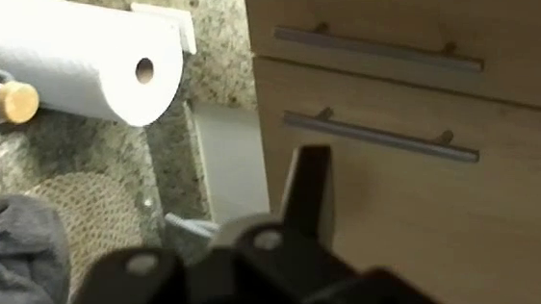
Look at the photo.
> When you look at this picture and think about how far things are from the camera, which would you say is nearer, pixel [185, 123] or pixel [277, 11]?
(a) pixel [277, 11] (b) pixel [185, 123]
a
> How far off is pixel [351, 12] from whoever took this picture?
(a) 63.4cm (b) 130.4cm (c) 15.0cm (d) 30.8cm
a
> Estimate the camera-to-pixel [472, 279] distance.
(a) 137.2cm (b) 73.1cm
b
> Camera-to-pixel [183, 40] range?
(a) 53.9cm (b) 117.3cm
b
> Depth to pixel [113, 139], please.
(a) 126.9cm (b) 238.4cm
a
